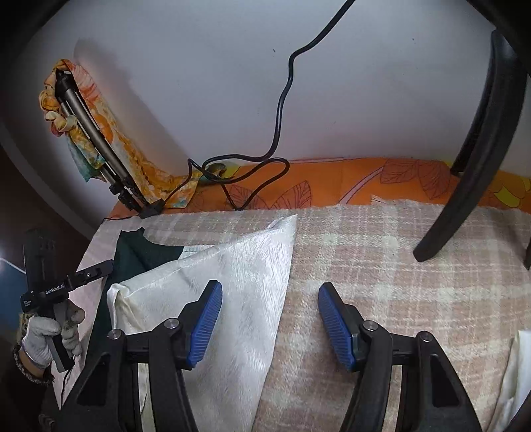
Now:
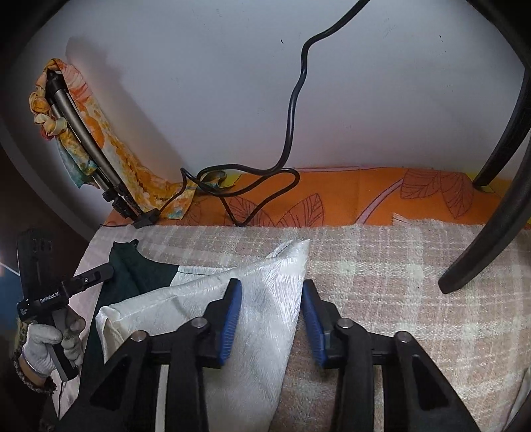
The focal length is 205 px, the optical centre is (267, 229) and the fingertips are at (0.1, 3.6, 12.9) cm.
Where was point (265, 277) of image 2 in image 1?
[259, 244]
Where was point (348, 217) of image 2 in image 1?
[333, 199]
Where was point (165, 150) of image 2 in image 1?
[170, 146]
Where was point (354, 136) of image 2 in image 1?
[338, 131]
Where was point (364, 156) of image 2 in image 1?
[348, 149]
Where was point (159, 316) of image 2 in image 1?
[167, 287]
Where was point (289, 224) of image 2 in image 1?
[282, 206]
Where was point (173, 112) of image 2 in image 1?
[178, 111]
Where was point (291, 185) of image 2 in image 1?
[282, 173]
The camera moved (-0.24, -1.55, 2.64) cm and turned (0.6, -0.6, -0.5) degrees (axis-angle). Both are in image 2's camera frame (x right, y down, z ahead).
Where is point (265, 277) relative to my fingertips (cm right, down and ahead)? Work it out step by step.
In image 1: (259, 244)
Lens distortion: small
Without the rotation = (259, 244) rotated by (-0.6, 0.6, 0.5) degrees = (261, 246)
Disparity in y = 246 − 277 = -31 px
Pixels from centre = 246 − 229 = 17 px
Depth = (focal length × move down − pixels from centre × move ahead) ÷ disparity = (205 × (-1.55) − 17 × 2.64) ÷ (-31) = (-317.75 − 44.88) ÷ (-31) = -362.63 ÷ (-31) = 11.7 cm
Right of the camera = (x − centre x) × depth ÷ focal length = (265 − 267) × 11.7 ÷ 205 = -0.1 cm
Down from the camera = (y − centre y) × depth ÷ focal length = (277 − 229) × 11.7 ÷ 205 = 2.7 cm
From the fingertips = (right, down, depth) − fingertips = (-0.1, 2.7, 11.7) − (0.1, 3.6, 12.9) = (-0.2, -0.9, -1.2) cm
Between the fingers? maybe
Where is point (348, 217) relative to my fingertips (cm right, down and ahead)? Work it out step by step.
In image 1: (333, 199)
Lens distortion: small
Without the rotation = (333, 199) rotated by (-0.6, 0.6, 0.5) degrees = (336, 202)
Disparity in y = 202 − 217 = -15 px
Pixels from centre = 202 − 229 = -27 px
Depth = (focal length × move down − pixels from centre × move ahead) ÷ disparity = (205 × (-1.55) − (-27) × 2.64) ÷ (-15) = (-317.75 − (-71.28)) ÷ (-15) = -246.47 ÷ (-15) = 16.4 cm
Right of the camera ≈ 6.9 cm
Down from the camera ≈ -1.0 cm
From the fingertips = (right, down, depth) − fingertips = (6.9, -1.0, 16.4) − (0.1, 3.6, 12.9) = (6.8, -4.6, 3.5) cm
Between the fingers? no
